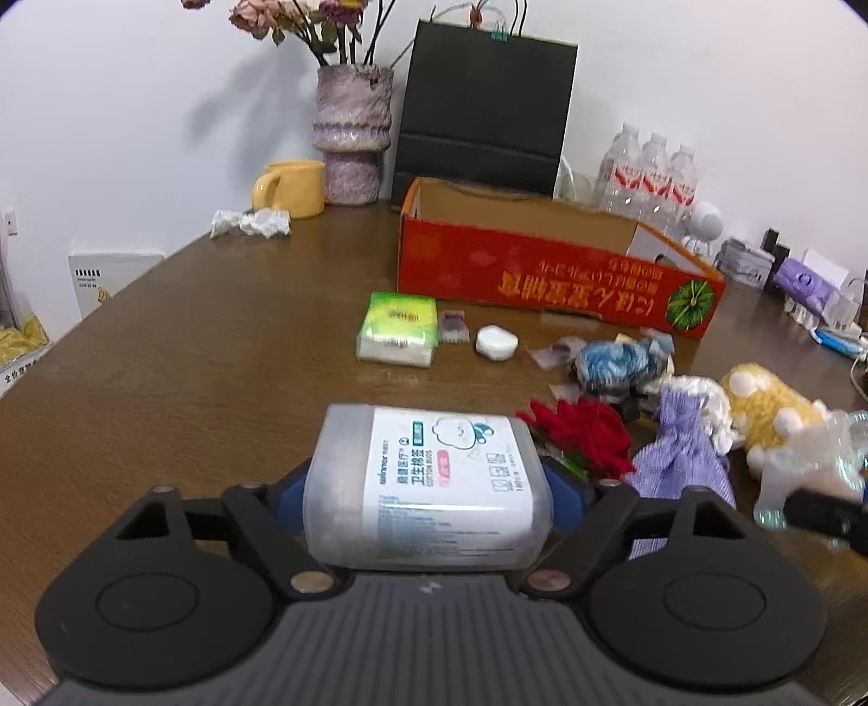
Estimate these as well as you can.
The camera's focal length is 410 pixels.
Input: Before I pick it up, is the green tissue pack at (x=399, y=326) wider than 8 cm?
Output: no
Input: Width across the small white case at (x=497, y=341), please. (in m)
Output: 0.029 m
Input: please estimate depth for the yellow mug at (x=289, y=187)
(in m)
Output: 0.509 m
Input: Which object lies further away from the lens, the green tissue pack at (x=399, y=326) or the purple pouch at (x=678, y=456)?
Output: the green tissue pack
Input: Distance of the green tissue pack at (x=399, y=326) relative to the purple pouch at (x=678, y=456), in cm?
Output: 18.6 cm
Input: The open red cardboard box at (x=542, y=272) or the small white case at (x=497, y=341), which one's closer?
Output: the small white case
